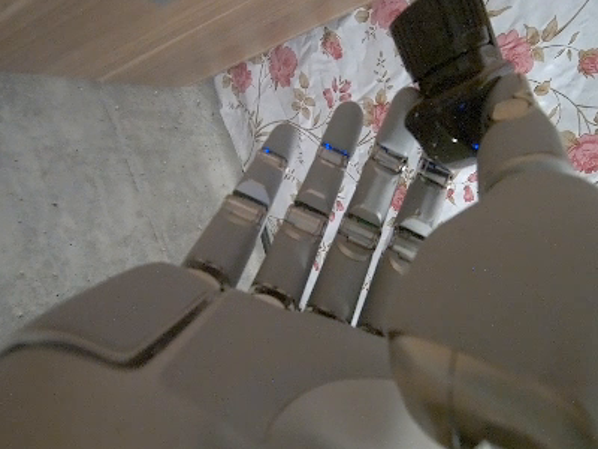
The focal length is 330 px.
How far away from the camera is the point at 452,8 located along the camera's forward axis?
0.112 meters

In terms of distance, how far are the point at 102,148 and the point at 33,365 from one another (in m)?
0.568

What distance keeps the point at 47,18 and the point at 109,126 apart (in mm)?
204

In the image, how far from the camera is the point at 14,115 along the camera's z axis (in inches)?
18.48

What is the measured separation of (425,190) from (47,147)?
519mm

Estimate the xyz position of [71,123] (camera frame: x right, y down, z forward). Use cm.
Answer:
(-30.6, -12.7, 52.3)

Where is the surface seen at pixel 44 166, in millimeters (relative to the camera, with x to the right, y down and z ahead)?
(-316, -66, 486)

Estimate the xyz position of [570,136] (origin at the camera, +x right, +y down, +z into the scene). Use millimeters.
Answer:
(417, -125, 453)

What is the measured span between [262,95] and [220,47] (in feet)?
0.411

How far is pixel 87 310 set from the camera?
0.068 metres

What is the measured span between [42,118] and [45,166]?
0.058 metres

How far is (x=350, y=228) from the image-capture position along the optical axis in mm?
129

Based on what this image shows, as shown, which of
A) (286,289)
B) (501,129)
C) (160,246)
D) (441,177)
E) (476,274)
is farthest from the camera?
(160,246)

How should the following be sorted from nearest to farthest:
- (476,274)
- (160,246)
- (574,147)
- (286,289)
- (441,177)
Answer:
(476,274), (286,289), (441,177), (574,147), (160,246)

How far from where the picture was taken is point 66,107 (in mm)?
522

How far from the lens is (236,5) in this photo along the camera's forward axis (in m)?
0.429

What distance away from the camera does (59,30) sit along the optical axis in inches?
15.80

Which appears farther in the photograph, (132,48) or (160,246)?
(160,246)

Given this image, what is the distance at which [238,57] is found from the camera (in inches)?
23.82

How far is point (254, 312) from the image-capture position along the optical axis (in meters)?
0.079

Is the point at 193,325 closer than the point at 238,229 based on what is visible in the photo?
Yes

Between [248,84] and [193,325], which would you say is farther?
[248,84]

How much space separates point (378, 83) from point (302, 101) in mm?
144
